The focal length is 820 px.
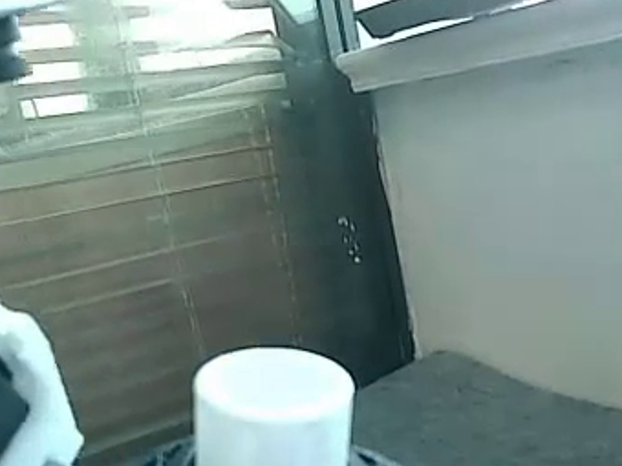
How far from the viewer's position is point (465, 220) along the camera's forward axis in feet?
2.14

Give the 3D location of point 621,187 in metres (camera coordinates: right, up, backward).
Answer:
(0.193, 0.028, -0.520)

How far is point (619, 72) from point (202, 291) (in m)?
0.36

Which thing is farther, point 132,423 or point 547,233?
point 132,423

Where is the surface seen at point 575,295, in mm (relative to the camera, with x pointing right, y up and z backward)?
(184, -44, -575)

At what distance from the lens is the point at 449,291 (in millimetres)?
694

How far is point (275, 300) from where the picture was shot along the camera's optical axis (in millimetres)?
720

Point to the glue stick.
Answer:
(271, 406)

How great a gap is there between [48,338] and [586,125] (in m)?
0.41

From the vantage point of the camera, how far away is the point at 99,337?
644mm

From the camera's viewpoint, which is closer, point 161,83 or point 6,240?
point 6,240

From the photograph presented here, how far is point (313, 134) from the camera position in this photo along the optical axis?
722 millimetres

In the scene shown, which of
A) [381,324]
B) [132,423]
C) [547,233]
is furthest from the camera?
[381,324]

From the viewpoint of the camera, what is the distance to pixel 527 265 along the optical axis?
1.987 feet

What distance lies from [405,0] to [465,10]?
0.05 metres

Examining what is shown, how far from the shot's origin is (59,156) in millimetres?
628

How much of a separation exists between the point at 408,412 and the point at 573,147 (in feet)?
0.75

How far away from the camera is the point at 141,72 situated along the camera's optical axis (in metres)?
0.66
